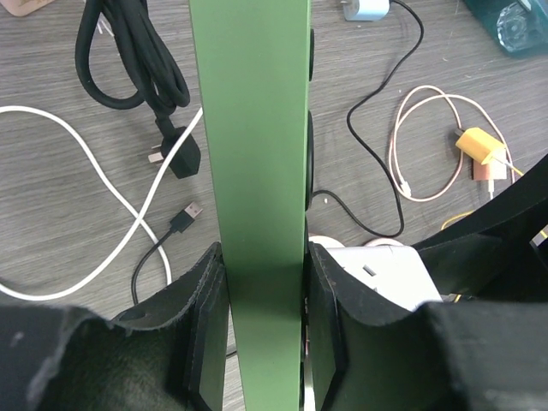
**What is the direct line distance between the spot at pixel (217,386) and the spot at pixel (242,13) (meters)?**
0.106 m

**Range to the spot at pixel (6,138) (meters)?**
0.249 m

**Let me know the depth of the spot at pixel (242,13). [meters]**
0.081 m

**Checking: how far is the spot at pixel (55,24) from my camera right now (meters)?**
0.261 m

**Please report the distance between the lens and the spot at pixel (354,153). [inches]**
15.2 in

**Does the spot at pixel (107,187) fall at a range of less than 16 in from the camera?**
yes

